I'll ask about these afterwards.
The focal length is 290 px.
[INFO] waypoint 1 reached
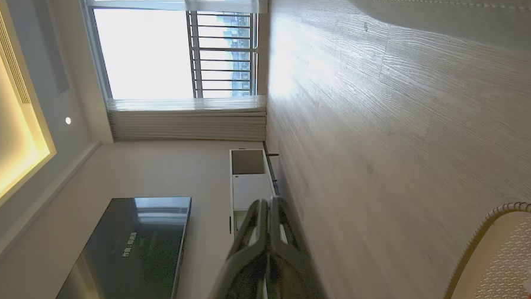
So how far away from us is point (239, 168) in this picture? Approx. 2.48 metres.
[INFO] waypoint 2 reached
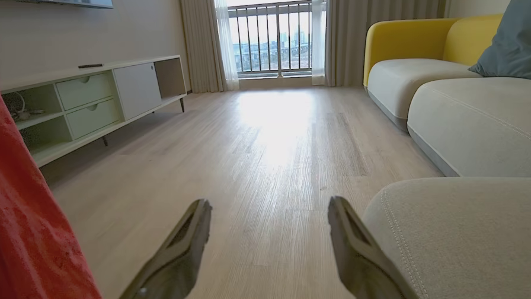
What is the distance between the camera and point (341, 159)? Approx. 1.44 metres.
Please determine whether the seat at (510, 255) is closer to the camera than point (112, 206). Yes.
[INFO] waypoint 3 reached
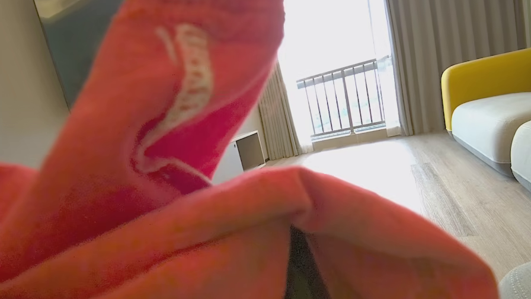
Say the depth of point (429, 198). Approx. 1.49 metres.
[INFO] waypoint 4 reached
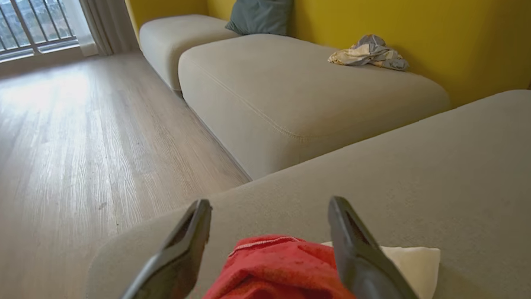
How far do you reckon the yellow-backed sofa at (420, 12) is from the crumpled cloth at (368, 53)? Approx. 0.17 metres.
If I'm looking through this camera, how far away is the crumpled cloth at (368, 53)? Approx. 0.88 metres.
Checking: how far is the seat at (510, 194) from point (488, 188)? Approx. 0.03 metres.
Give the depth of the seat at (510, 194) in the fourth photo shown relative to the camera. Approx. 0.40 metres.
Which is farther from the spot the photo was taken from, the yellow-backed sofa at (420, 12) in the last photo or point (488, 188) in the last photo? The yellow-backed sofa at (420, 12) in the last photo.
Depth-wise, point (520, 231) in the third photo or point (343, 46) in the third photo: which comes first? Point (520, 231) in the third photo.
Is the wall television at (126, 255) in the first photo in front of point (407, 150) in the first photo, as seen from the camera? No.
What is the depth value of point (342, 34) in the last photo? Approx. 1.11 metres.
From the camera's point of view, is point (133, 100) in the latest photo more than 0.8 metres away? Yes.
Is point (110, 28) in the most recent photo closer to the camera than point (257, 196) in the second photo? No.
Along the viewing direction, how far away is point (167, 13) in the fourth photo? Approx. 2.24 metres.
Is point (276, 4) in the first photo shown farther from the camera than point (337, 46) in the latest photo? Yes.
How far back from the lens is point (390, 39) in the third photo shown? Approx. 3.03 metres.
